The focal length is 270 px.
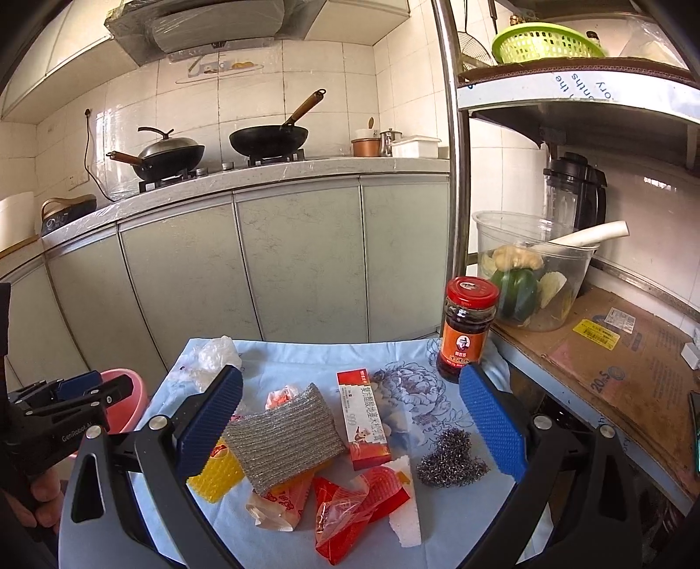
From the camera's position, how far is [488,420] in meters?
0.078

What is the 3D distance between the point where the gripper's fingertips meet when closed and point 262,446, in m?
0.153

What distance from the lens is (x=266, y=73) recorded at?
0.983 metres

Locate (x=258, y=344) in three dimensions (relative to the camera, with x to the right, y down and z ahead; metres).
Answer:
(-0.155, 0.094, 0.428)

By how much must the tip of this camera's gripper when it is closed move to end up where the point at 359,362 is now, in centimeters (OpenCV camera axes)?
(1.1, 7.3, 26.0)

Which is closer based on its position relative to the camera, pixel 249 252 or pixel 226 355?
pixel 226 355

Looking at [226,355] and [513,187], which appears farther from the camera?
[513,187]

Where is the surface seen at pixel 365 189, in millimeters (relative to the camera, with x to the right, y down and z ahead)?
(46, -320, 834)

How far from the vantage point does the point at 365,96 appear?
121.2 cm

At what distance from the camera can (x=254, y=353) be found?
415mm

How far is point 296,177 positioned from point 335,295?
418 mm

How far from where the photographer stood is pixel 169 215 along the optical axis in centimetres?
63.8

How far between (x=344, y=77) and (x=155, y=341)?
1.521 metres

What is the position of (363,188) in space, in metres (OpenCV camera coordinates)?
(0.041, -0.324, 0.832)

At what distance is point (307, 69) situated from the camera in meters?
1.045

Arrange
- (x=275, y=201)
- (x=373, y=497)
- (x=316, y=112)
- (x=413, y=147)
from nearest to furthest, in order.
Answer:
1. (x=373, y=497)
2. (x=275, y=201)
3. (x=413, y=147)
4. (x=316, y=112)

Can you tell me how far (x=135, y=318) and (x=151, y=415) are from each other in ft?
1.989

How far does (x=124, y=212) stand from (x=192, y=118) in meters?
0.719

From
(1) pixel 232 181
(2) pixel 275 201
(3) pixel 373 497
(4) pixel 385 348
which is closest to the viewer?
(3) pixel 373 497

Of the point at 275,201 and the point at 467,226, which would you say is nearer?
the point at 467,226

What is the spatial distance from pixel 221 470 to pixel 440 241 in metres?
1.033

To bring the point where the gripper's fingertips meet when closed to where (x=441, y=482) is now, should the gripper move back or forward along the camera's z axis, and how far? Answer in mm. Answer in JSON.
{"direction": "forward", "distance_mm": 67}

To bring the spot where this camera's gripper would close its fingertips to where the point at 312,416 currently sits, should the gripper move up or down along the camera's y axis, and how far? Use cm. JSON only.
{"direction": "down", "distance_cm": 9.9}

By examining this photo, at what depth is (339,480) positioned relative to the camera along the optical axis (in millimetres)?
226

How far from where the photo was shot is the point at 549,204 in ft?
1.516

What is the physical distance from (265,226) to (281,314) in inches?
11.87

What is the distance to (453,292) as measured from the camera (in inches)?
11.76
